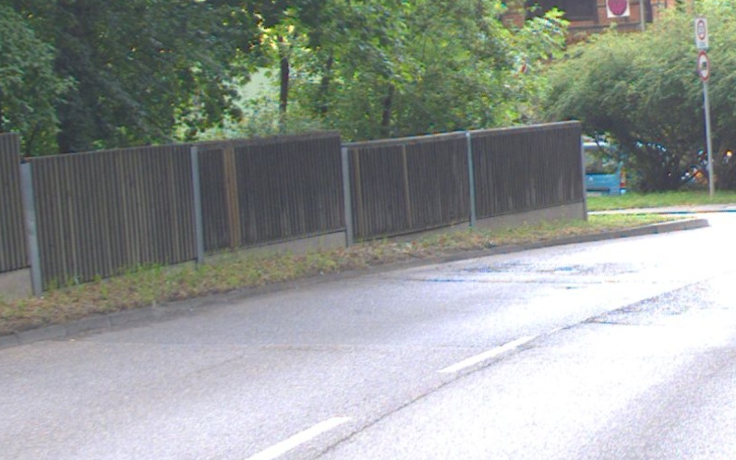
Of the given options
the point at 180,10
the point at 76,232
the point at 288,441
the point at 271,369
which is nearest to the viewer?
the point at 288,441

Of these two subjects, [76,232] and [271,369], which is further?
[76,232]

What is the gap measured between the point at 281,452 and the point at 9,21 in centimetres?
1007

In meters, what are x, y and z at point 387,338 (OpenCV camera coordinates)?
(0.14, 0.77, 22.60)

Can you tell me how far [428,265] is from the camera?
103 feet

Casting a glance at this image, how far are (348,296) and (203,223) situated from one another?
56.0 inches

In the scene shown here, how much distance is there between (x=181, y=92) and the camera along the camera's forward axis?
98.5 feet

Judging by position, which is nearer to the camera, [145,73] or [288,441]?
[288,441]

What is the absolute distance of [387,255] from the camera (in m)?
30.8

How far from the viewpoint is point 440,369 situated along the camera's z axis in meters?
20.2

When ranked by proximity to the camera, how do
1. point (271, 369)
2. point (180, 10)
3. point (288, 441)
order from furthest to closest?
point (180, 10), point (271, 369), point (288, 441)

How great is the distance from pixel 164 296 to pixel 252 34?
8581mm

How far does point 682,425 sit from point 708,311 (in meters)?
8.99

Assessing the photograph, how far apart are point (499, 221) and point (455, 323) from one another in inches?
447

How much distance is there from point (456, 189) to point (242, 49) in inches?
147

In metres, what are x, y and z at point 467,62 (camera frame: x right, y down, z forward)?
(1.36, -2.28, 43.32)

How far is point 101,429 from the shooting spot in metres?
16.2

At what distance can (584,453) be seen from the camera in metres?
15.1

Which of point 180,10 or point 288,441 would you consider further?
point 180,10

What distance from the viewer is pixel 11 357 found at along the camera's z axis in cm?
2079

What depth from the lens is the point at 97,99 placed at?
28388 millimetres

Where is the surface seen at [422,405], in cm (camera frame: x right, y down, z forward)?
(30, 96, 1753)

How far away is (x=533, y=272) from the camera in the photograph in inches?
1225
